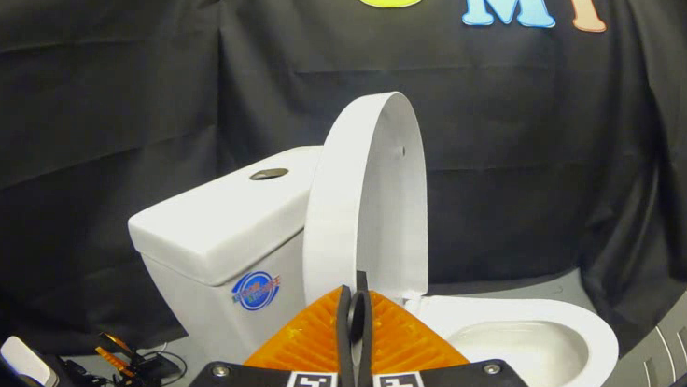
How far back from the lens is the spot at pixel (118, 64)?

around 642 millimeters

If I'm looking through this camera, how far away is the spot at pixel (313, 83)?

around 997 millimeters

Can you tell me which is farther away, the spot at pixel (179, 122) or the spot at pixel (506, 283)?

the spot at pixel (506, 283)

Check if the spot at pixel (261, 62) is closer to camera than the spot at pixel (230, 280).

no

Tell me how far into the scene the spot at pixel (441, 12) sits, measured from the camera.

around 881 millimeters

